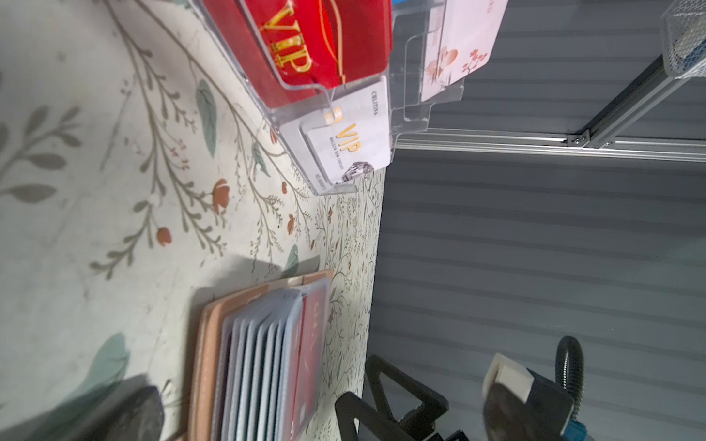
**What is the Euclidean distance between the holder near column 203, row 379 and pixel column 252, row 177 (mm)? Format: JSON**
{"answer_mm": 77}

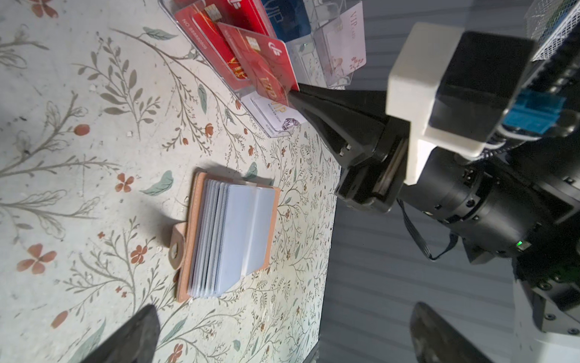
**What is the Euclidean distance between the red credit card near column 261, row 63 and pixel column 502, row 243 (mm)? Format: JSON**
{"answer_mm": 223}

